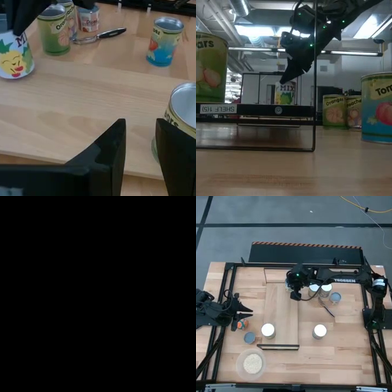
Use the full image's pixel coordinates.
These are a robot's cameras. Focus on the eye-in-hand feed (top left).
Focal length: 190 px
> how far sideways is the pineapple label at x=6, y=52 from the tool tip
Seen from the wrist camera, the pineapple label at x=6, y=52 is offset from the fingertips by 19.0 centimeters to the left.
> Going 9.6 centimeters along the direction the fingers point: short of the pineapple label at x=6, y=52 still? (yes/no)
Yes
